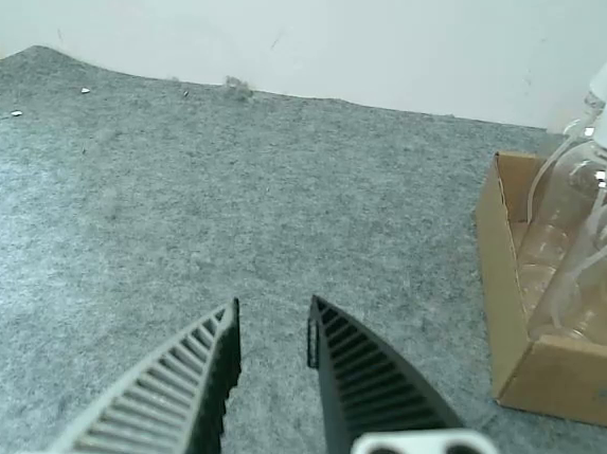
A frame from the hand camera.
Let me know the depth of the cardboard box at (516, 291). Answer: approx. 23.2 centimeters
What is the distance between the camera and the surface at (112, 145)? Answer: approx. 41.7 centimeters
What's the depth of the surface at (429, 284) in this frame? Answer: approx. 29.8 centimeters
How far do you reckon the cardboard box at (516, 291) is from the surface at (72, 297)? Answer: approx. 24.6 centimeters
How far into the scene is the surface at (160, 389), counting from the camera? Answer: approx. 9.3 centimeters
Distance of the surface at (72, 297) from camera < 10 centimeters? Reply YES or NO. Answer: NO
